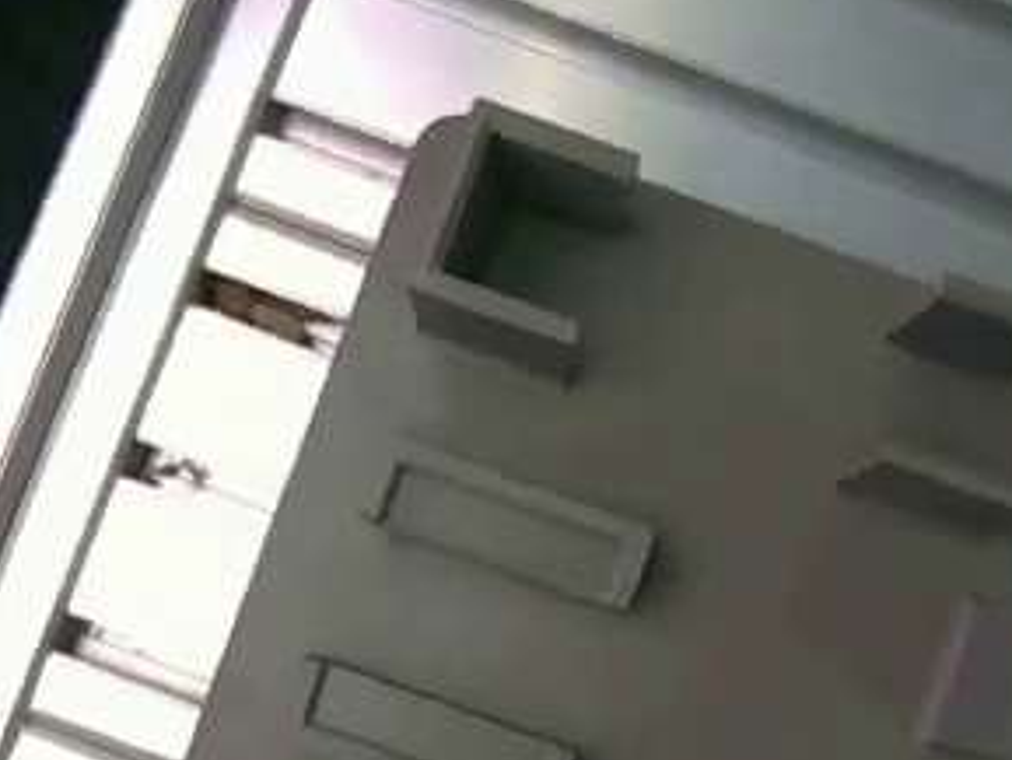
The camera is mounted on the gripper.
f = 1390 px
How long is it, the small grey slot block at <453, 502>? I make the small grey slot block at <453, 502> about 5.5 cm.
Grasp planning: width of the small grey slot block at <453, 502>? About 1.8 cm.
